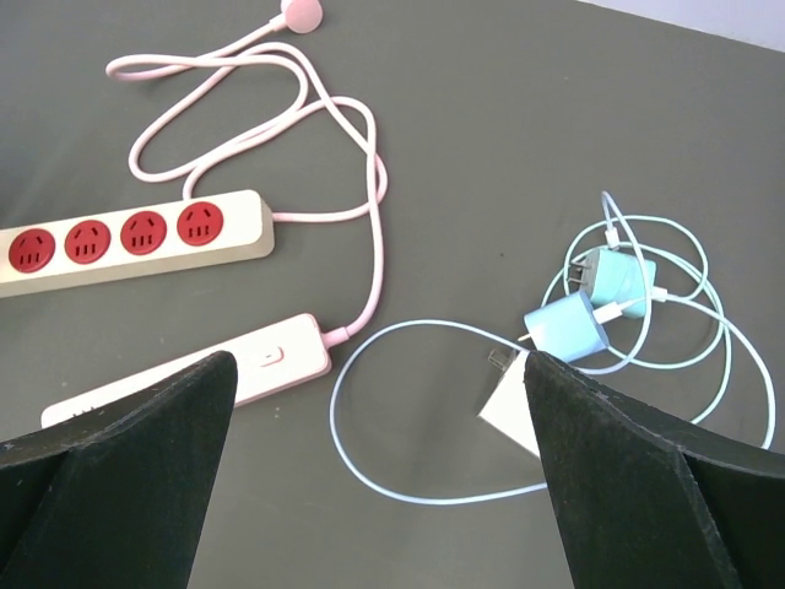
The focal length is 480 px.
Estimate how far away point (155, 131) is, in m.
0.43
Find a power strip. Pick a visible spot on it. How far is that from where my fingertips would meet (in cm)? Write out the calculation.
Where the fingertips would meet: at (380, 364), depth ≈ 14.9 cm
Power strip: at (222, 227), depth ≈ 36.5 cm
Forward = object depth - fingertip depth = 36.5 - 14.9 = 21.6 cm
Right of the fingertips ≈ -12.5 cm
Down from the fingertips ≈ -7.4 cm
Distance = √(forward² + right² + down²) = √(21.6² + (-12.5)² + (-7.4)²) = 26.0 cm
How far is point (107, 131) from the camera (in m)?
0.44
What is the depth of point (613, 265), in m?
0.34
